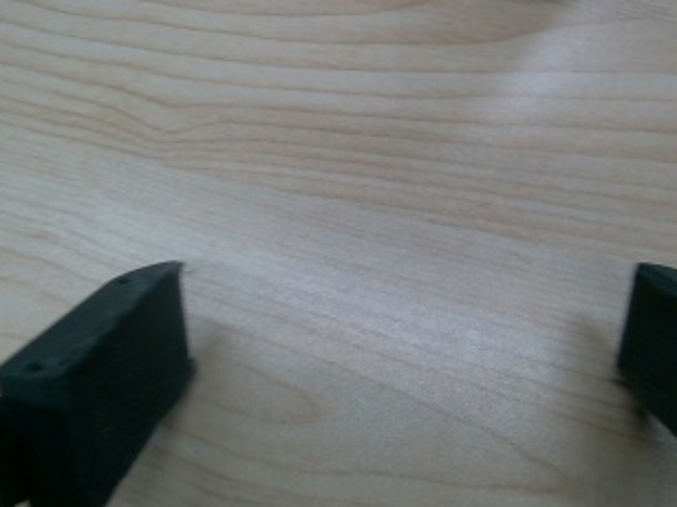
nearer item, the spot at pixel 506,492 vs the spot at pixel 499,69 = The spot at pixel 506,492.
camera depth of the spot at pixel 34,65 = 14.3 centimeters.
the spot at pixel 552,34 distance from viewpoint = 13.9 centimeters.
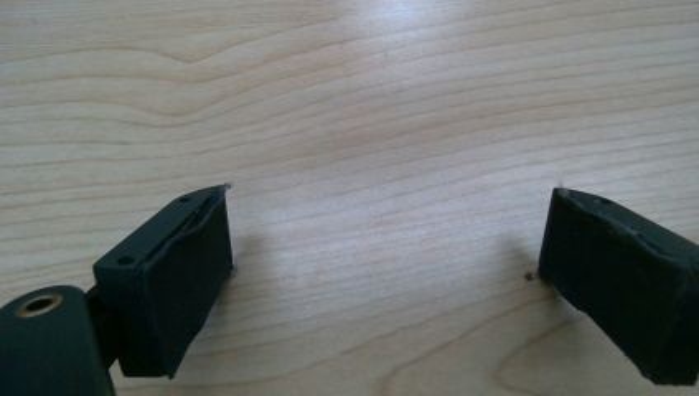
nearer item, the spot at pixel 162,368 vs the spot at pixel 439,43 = The spot at pixel 162,368.
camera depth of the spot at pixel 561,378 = 8.9 centimeters.
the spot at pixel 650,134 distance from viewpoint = 11.7 centimeters.
